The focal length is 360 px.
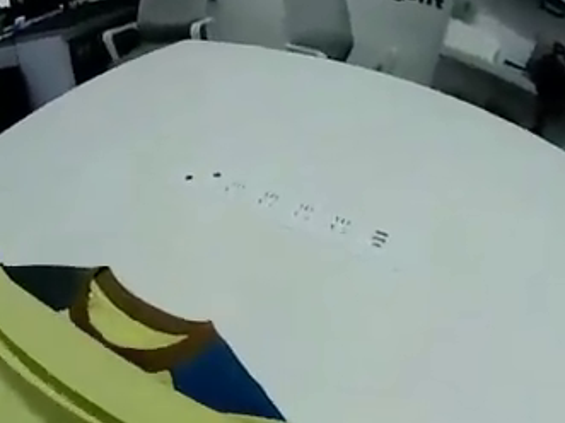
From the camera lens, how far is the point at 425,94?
742mm

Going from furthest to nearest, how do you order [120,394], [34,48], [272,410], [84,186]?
1. [34,48]
2. [84,186]
3. [272,410]
4. [120,394]

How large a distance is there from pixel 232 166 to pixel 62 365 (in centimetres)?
32.9

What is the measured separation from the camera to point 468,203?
432 millimetres

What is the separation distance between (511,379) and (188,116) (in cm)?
55.0

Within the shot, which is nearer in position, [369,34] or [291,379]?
[291,379]

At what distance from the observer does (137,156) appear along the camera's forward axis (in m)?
0.46

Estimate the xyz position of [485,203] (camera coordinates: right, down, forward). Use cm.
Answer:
(27.5, -2.2, 43.8)

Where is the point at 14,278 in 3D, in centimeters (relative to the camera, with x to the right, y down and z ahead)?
(-27.3, 5.3, 28.9)

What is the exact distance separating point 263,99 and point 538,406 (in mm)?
589

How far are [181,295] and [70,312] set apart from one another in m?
0.10

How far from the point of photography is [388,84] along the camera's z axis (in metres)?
0.75

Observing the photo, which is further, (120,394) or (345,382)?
(345,382)

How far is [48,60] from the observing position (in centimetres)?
169.0

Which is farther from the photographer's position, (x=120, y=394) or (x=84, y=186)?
(x=84, y=186)

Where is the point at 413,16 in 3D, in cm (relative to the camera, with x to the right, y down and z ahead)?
(83.6, -133.6, 202.6)

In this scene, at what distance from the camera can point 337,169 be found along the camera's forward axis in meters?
0.45

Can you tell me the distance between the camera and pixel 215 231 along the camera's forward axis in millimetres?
354

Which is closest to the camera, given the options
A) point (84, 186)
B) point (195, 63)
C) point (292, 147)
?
point (84, 186)

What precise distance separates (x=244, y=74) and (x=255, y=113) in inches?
8.15

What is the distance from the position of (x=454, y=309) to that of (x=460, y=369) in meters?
0.06

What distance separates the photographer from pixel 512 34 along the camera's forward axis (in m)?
1.55

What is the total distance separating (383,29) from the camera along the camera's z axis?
215.8 cm
